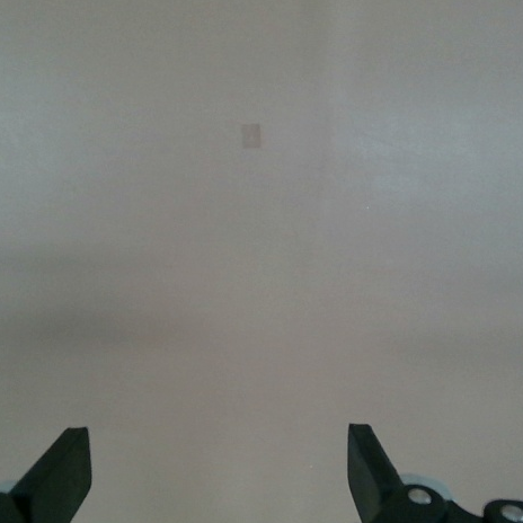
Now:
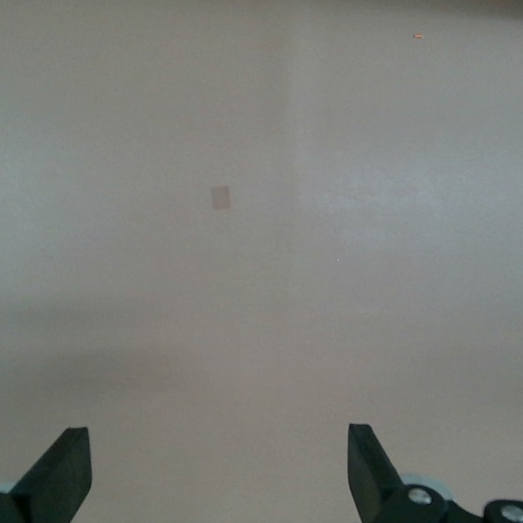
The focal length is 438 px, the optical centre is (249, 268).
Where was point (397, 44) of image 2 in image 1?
out of view
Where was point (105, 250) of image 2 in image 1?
[129, 186]
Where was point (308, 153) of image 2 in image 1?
[345, 93]
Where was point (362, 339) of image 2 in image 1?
[386, 290]
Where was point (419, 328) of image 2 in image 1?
[445, 282]
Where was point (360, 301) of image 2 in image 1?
[387, 251]
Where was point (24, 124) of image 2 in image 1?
[47, 46]
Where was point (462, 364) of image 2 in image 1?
[484, 320]
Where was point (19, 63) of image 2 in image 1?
out of view
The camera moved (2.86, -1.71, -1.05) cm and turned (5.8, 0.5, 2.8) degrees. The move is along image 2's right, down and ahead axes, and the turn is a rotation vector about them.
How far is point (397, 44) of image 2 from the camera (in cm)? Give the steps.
In image 1: out of view, so can't triangulate
Depth: about 58.0 cm
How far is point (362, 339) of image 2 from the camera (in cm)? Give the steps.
In image 1: (386, 290)
Lens distortion: small
Corrected for the turn = (386, 290) rotated by (-5.8, -0.5, -2.8) degrees = (385, 328)
Shift in x = 385 - 362 = 23 px
Pixels from centre = 385 - 249 = 136 px
Depth = (focal length * move right - pixels from centre * move ahead) / shift = (438 * 2.86 - 136 * (-1.05)) / 23 = (1252.68 - (-142.8)) / 23 = 1395.48 / 23 = 60.7 cm
